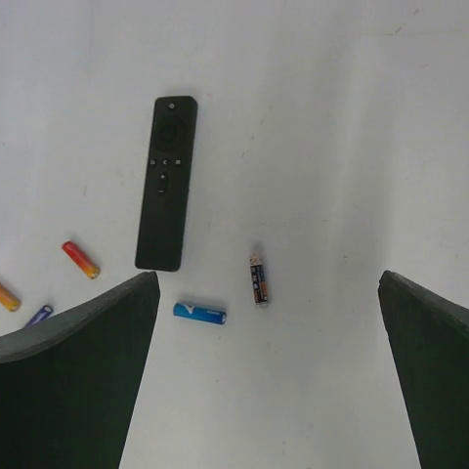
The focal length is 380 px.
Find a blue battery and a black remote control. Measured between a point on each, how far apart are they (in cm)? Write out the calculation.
Blue battery: at (183, 310), depth: about 30.4 cm
Black remote control: at (167, 176), depth: about 31.8 cm
Offset across the image: about 11.0 cm
Depth offset = 31.8 - 30.4 = 1.4 cm
Straight-line distance = sqrt(offset across the image^2 + depth offset^2) = sqrt(11.0^2 + 1.4^2) = 11.1 cm
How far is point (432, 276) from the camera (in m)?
0.268
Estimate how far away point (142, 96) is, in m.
0.352
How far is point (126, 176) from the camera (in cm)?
34.4
